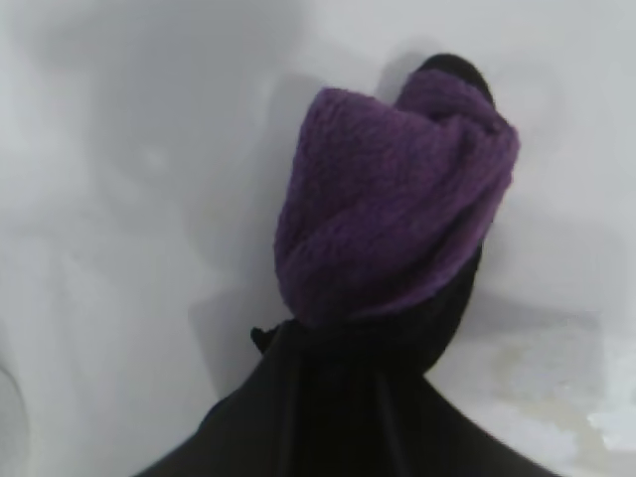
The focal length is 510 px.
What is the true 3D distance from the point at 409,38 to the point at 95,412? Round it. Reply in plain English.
The distance is about 14 centimeters.
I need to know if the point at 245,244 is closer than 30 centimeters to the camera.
Yes
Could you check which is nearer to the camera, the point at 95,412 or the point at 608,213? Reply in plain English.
The point at 608,213, I think.
